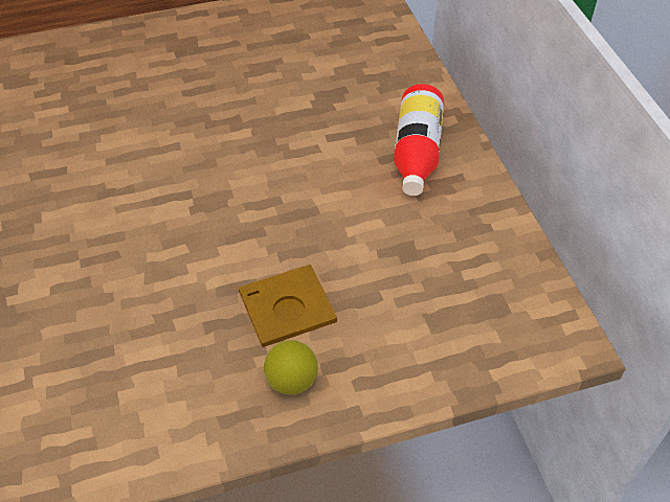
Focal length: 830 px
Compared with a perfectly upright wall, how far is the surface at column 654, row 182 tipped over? ~0 deg
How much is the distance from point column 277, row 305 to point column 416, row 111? ~37.8 centimeters
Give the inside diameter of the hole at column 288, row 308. ~4.3 centimeters
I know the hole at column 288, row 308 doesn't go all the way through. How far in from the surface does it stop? ~0.7 centimeters
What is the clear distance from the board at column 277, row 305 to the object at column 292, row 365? ~3.2 centimeters
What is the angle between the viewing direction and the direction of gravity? ~38 deg
